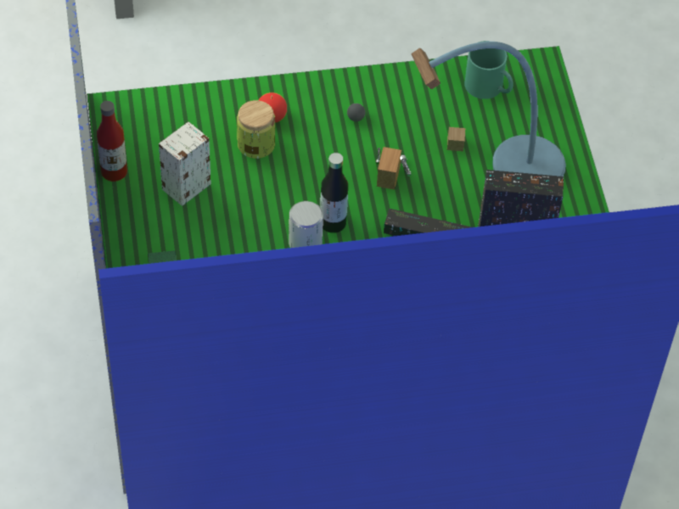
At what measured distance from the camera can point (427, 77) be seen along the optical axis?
3.977 metres

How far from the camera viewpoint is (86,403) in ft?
16.002

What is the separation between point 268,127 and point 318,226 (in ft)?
0.976

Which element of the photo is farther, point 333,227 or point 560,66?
point 560,66

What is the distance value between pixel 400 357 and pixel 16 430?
53.03 inches

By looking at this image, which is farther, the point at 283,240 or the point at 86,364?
the point at 86,364

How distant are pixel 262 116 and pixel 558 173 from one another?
69.0 centimetres

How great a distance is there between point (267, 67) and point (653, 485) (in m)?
1.680

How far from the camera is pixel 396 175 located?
171.52 inches

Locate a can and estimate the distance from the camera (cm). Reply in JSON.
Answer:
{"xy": [305, 225], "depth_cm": 416.9}

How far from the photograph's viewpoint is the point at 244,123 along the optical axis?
4326mm

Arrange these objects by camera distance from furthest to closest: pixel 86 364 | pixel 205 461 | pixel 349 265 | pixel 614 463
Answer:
pixel 86 364, pixel 614 463, pixel 205 461, pixel 349 265

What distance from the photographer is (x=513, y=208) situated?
416.9 centimetres

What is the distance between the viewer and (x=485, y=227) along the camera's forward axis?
11.779ft

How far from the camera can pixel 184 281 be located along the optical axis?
3547 mm

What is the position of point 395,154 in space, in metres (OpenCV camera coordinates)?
(0.128, -0.226, 4.349)

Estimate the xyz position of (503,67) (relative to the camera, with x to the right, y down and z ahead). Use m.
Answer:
(0.384, -0.437, 4.477)

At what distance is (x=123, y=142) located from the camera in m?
4.282

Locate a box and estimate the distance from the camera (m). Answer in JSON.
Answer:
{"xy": [519, 198], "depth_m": 4.138}
